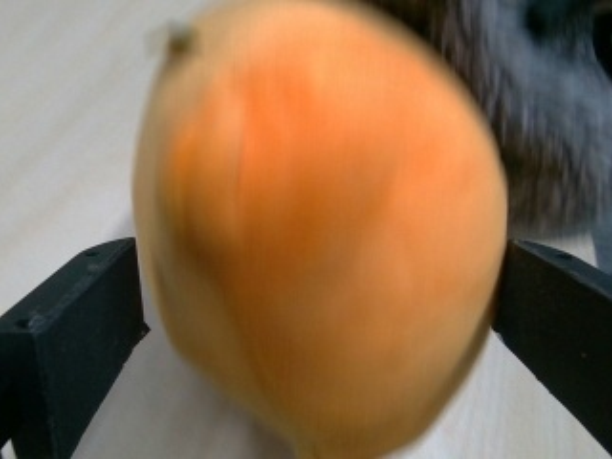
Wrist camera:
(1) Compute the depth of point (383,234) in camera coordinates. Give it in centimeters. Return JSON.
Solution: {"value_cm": 7.3}
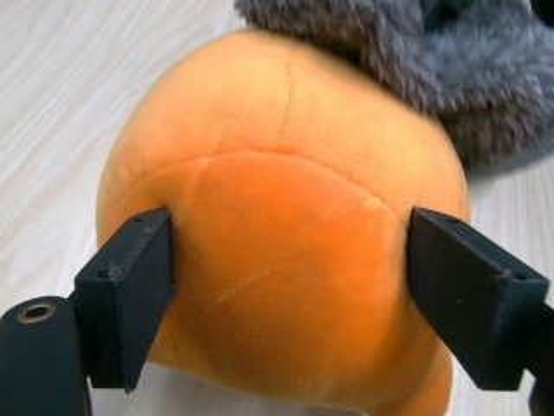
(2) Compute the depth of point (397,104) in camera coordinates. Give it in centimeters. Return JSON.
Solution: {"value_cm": 10.0}
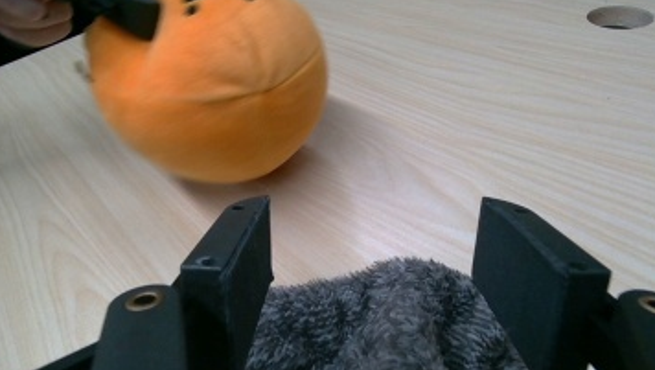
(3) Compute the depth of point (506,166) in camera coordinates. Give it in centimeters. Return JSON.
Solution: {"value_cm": 23.5}
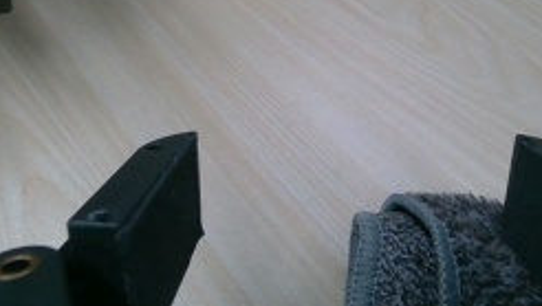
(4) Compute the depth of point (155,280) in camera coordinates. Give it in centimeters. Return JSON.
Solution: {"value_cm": 7.8}
